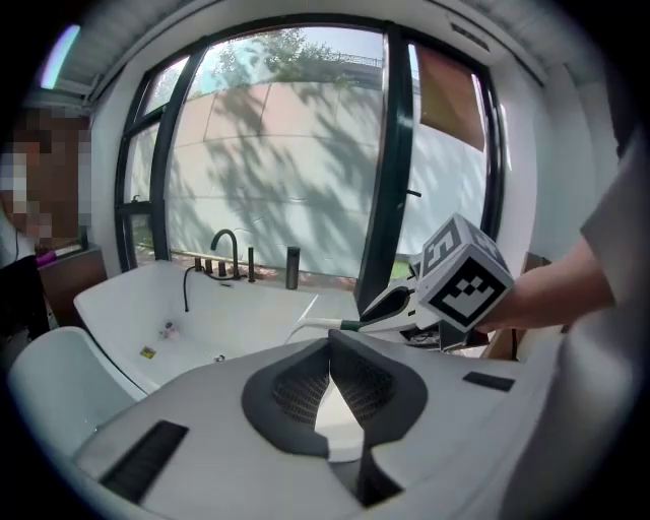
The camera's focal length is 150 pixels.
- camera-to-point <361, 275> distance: 0.97 m
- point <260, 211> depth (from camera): 0.89 m
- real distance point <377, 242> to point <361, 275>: 0.24 m
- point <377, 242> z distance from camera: 0.88 m
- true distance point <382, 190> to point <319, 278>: 0.66 m
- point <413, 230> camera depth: 0.90 m
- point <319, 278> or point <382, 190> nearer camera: point <382, 190>
